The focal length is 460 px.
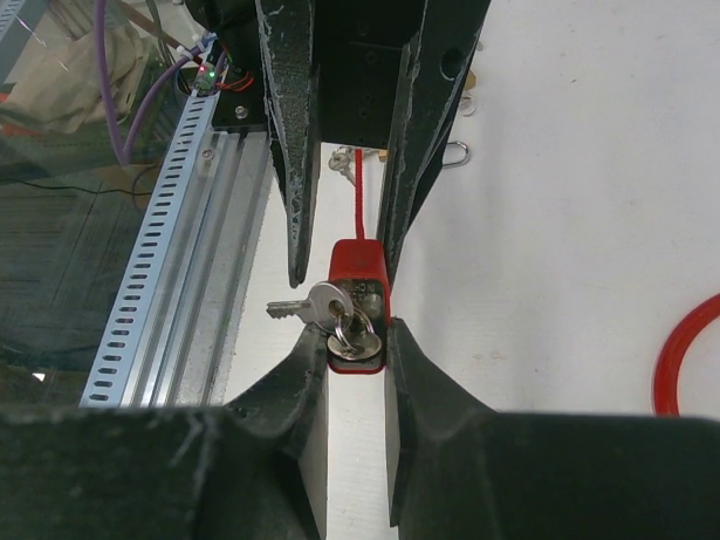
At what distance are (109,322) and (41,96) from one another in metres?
0.669

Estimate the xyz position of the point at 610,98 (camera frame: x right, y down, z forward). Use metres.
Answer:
(0.219, -0.149, 0.394)

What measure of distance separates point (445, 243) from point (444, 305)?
0.175ft

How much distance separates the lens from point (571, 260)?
339 mm

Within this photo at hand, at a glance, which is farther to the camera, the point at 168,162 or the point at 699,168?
the point at 168,162

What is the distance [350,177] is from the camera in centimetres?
41.0

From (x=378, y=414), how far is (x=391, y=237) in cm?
19.9

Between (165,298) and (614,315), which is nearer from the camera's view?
(614,315)

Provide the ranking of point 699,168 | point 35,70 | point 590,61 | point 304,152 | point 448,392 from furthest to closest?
point 35,70 > point 590,61 > point 699,168 > point 304,152 > point 448,392

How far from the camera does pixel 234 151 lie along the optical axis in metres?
0.462

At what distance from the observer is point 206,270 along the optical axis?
408mm

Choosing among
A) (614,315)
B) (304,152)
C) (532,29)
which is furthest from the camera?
(532,29)

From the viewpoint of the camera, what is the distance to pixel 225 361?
1.197ft

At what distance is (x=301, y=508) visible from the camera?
6.4cm

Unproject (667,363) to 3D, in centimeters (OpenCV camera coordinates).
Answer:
(19.9, 6.1, 28.9)

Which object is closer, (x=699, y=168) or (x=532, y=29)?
(x=699, y=168)

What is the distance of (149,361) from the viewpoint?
37.9 cm

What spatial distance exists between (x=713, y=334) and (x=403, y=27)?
0.295 meters

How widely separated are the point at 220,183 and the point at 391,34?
0.331 meters

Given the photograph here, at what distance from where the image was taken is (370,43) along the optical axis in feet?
0.497

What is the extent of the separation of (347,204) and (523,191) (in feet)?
0.488

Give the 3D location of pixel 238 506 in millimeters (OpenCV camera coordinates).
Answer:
(-11, 21, 40)

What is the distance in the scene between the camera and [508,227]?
1.185ft
